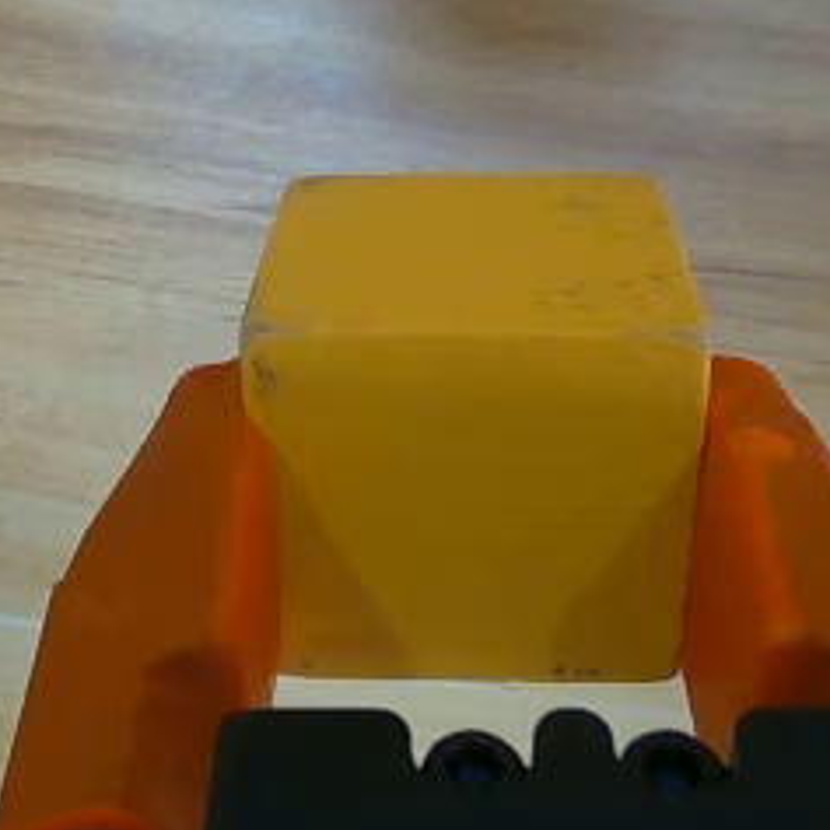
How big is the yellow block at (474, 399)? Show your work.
Real size ≈ 5.2 cm
Opposite edges: (474, 176), (474, 677)
Size in pixels = 677 − 176 = 501 px
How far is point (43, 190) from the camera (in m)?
0.243
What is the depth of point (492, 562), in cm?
13.1
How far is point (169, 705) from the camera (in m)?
0.098
